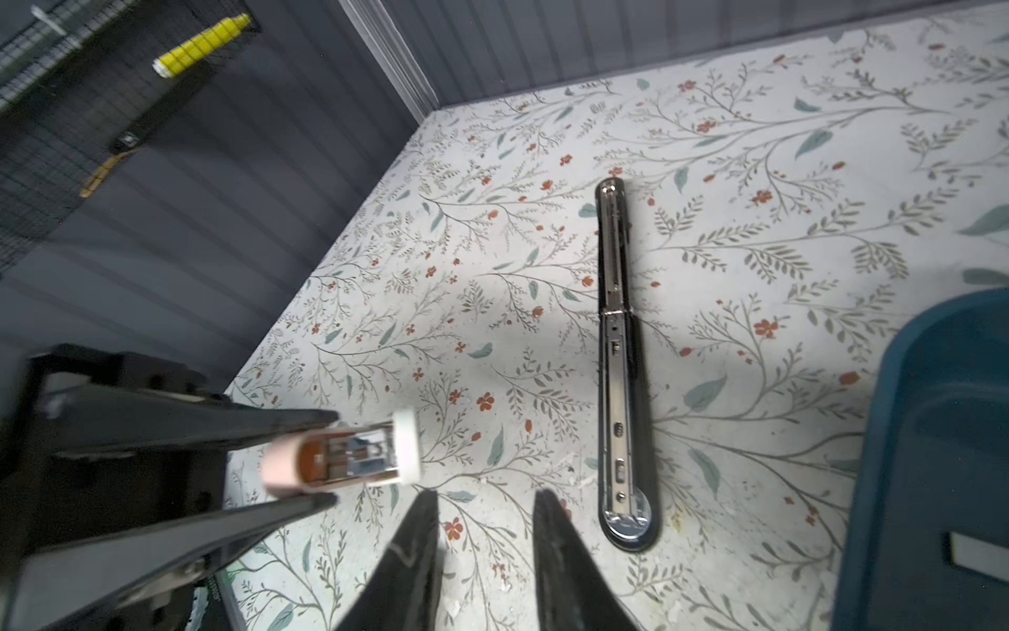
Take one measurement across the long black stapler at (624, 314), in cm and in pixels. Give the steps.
Real size ~ 28.4 cm
Edges: (621, 178), (630, 552)
Size in pixels = sqrt((630 - 621)**2 + (552 - 178)**2) = 374 px
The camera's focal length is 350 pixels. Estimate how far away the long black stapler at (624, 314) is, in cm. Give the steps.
Depth = focal length * real size / size in pixels = 350 * 28.4 / 374 = 26.6 cm
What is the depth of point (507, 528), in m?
0.258
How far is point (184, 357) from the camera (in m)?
0.564
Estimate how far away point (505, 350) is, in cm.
33.8
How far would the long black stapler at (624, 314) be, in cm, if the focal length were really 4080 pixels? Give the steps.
Depth = focal length * real size / size in pixels = 4080 * 28.4 / 374 = 309.8 cm
